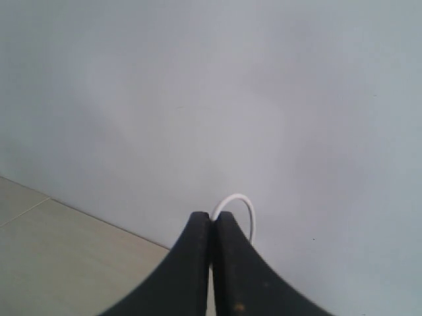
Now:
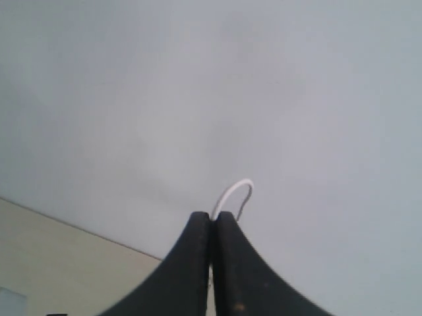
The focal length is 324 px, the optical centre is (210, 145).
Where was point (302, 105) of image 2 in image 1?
[410, 117]
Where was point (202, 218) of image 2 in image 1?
on the gripper
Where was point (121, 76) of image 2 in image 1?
[199, 96]
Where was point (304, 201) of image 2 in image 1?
[413, 227]
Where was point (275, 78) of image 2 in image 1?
[375, 88]
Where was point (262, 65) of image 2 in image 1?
[358, 75]
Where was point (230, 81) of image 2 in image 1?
[318, 95]
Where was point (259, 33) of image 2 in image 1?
[353, 40]
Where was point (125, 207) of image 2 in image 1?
hidden
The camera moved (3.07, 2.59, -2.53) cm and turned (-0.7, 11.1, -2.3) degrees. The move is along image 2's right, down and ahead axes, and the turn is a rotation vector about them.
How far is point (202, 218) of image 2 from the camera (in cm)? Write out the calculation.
Same point in image 1: it moves with the camera, so can't triangulate
Depth ≈ 10.9 cm
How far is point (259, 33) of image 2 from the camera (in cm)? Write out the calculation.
Same point in image 1: (353, 40)
Lens distortion: small
With the camera's turn undone = (353, 40) rotated by (0.7, -11.1, 2.3) degrees = (287, 47)
Parallax in x = 287 - 259 = 28 px
Pixels from centre = 287 - 210 = 77 px
Depth = (focal length × move right - pixels from centre × move ahead) / parallax = (324 × 3.07 - 77 × (-2.53)) / 28 = (994.68 - (-194.81)) / 28 = 1189.49 / 28 = 42.5 cm
